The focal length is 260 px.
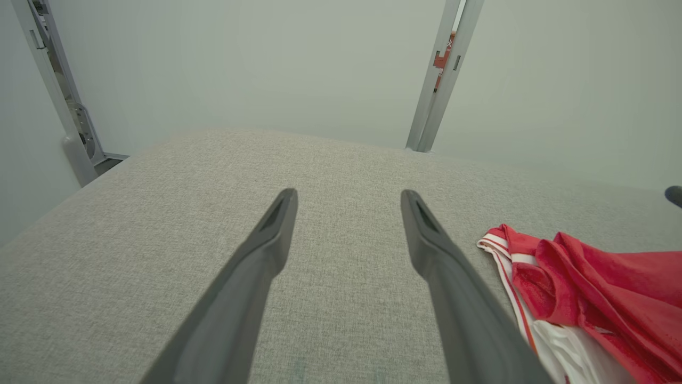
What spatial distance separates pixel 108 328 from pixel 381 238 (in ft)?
0.717

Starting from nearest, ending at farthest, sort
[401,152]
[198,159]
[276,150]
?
[198,159] → [276,150] → [401,152]

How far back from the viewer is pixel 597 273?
8.13 inches

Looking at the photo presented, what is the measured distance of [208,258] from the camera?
0.710 feet

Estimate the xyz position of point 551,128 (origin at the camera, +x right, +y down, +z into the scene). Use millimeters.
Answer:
(585, -154, 705)

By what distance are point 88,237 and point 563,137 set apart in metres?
1.008

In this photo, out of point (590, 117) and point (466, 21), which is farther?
point (590, 117)

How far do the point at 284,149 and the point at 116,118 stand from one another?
0.739 m

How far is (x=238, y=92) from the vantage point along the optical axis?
28.05 inches

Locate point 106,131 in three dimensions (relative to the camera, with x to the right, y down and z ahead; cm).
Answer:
(-75.3, -16.8, 80.8)

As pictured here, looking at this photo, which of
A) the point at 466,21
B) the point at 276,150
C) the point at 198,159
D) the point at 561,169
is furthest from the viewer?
the point at 561,169

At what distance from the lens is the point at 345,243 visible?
243 millimetres

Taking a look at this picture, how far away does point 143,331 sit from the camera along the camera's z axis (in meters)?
0.167

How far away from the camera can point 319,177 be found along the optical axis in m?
0.330

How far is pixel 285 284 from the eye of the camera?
205 mm

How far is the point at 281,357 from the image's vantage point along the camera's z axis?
0.543ft

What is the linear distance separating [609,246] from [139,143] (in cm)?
111.8

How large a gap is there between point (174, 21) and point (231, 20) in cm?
14.8

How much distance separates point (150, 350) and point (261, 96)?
664mm

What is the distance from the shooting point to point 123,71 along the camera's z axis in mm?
699

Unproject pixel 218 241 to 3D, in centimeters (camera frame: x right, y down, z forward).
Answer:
(-10.9, 5.2, 23.1)

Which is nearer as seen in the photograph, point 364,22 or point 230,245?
point 230,245

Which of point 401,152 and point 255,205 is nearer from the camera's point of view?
point 255,205
